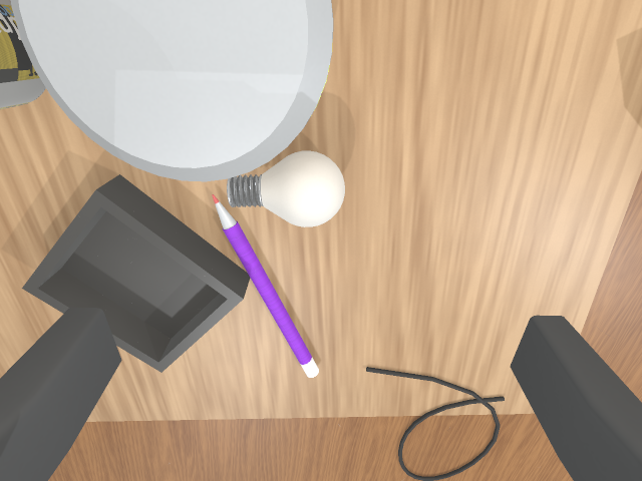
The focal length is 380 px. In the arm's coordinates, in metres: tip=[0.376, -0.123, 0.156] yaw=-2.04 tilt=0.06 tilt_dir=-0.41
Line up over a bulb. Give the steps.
Bulb: pixel (293, 189)
Where the gripper would land: (320, 187)
Gap right in the picture ≈ -0.013 m
Gap up in the picture ≈ -0.001 m
Picture right, in the arm's axes = (cos(yaw), sin(yaw)) = (cos(-2.04), sin(-2.04)) = (-0.452, -0.892)
Picture up, in the arm's axes = (-sin(yaw), cos(yaw)) = (0.892, -0.452)
Move = gap right · picture right + gap up · picture up = -0.013 · (-0.452, -0.892) + (-0.001) · (0.892, -0.452) = (0.005, 0.012) m
Target = tip + move = (0.376, -0.123) + (0.005, 0.012) = (0.381, -0.111) m
Length of the move = √(0.005² + 0.012²) = 0.013 m
Already lined up (within 0.02 m)? 0.013 < 0.02, so yes
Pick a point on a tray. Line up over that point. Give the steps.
Tray: pixel (139, 274)
Where the gripper would land: (320, 187)
Gap right in the picture ≈ -0.114 m
Gap up in the picture ≈ -0.071 m
Picture right, in the arm's axes = (cos(yaw), sin(yaw)) = (cos(-2.04), sin(-2.04)) = (-0.452, -0.892)
Picture up, in the arm's axes = (-sin(yaw), cos(yaw)) = (0.892, -0.452)
Move = gap right · picture right + gap up · picture up = -0.114 · (-0.452, -0.892) + (-0.071) · (0.892, -0.452) = (-0.012, 0.134) m
Target = tip + move = (0.376, -0.123) + (-0.012, 0.134) = (0.364, 0.011) m
Length of the move = √((-0.012)² + 0.134²) = 0.135 m
Already lined up (within 0.02 m)? 0.135 ≥ 0.02, so no
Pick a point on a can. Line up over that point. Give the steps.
Can: pixel (183, 76)
Where the gripper would land: (320, 187)
Gap right in the picture ≈ -0.023 m
Gap up in the picture ≈ 0.054 m
Picture right, in the arm's axes = (cos(yaw), sin(yaw)) = (cos(-2.04), sin(-2.04)) = (-0.452, -0.892)
Picture up, in the arm's axes = (-sin(yaw), cos(yaw)) = (0.892, -0.452)
Move = gap right · picture right + gap up · picture up = -0.023 · (-0.452, -0.892) + 0.054 · (0.892, -0.452) = (0.059, -0.004) m
Target = tip + move = (0.376, -0.123) + (0.059, -0.004) = (0.435, -0.127) m
Length of the move = √(0.059² + (-0.004)²) = 0.059 m
Already lined up (within 0.02 m)? 0.059 ≥ 0.02, so no
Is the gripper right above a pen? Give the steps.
Pen: pixel (266, 289)
Where the gripper would land: (320, 187)
Gap right in the picture ≈ -0.034 m
Gap up in the picture ≈ -0.077 m
Picture right, in the arm's axes = (cos(yaw), sin(yaw)) = (cos(-2.04), sin(-2.04)) = (-0.452, -0.892)
Picture up, in the arm's axes = (-sin(yaw), cos(yaw)) = (0.892, -0.452)
Move = gap right · picture right + gap up · picture up = -0.034 · (-0.452, -0.892) + (-0.077) · (0.892, -0.452) = (-0.053, 0.065) m
Target = tip + move = (0.376, -0.123) + (-0.053, 0.065) = (0.323, -0.058) m
Length of the move = √((-0.053)² + 0.065²) = 0.084 m
Lined up (within 0.02 m)? 0.084 ≥ 0.02, so no
